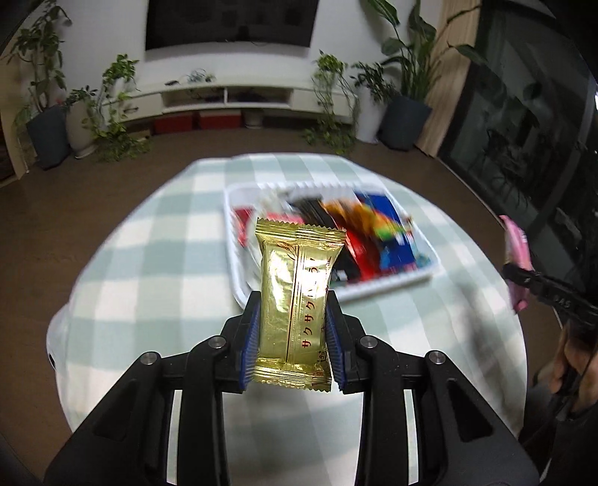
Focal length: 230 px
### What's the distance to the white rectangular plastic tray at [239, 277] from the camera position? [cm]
21.6

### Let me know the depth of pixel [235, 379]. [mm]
63

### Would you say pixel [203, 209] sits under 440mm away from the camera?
yes

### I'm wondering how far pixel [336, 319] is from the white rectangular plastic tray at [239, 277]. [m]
0.141

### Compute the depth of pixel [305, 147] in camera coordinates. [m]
1.584

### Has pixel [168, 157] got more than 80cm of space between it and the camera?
yes

